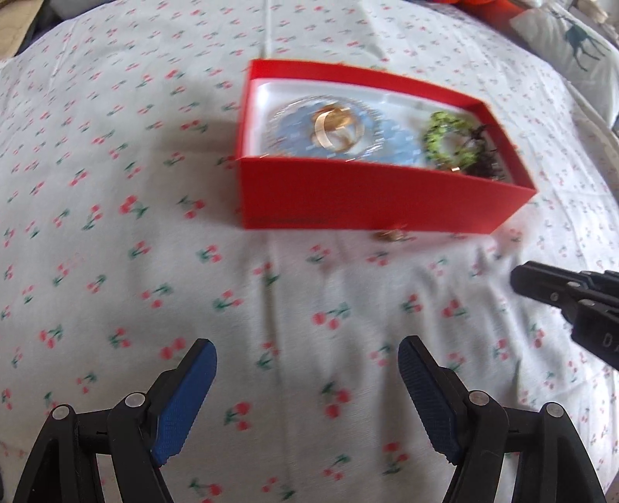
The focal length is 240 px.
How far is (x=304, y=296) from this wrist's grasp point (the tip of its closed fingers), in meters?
0.021

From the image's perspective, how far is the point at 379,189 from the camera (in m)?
0.134

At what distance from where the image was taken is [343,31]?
0.862ft

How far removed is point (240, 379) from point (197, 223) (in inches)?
3.41

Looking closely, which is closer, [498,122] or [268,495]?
[268,495]

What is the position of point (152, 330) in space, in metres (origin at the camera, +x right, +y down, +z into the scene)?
(-0.078, 0.035, 0.122)

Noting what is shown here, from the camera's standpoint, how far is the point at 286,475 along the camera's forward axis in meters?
0.104

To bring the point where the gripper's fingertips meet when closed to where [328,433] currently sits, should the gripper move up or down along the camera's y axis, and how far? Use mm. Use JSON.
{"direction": "down", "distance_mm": 48}

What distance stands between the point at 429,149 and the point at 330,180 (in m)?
0.081

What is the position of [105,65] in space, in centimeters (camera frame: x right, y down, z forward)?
(-23.7, -22.5, 20.4)

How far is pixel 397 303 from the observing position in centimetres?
15.1

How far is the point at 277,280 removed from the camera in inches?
5.72

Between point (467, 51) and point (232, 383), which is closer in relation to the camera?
point (232, 383)

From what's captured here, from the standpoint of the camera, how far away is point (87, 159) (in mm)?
154

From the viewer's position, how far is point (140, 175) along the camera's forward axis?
0.153m

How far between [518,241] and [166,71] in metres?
0.344

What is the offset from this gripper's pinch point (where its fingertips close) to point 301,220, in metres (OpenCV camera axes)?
(-0.004, -0.056, 0.024)

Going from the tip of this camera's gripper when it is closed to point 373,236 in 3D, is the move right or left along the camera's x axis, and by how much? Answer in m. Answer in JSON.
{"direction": "right", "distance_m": 0.038}

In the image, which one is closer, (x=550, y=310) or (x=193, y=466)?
(x=193, y=466)

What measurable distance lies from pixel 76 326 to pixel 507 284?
0.273m

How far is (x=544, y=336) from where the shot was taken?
0.496 ft

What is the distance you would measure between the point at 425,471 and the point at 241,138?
7.37 inches

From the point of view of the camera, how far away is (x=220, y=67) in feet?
0.691

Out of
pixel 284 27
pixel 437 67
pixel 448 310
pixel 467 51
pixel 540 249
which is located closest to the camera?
pixel 448 310

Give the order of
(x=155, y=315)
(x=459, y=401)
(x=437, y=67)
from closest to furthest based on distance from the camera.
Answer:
(x=459, y=401)
(x=155, y=315)
(x=437, y=67)

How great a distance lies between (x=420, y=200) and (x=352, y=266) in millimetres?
52

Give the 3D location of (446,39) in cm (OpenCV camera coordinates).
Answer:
(21.2, -34.2, 30.2)
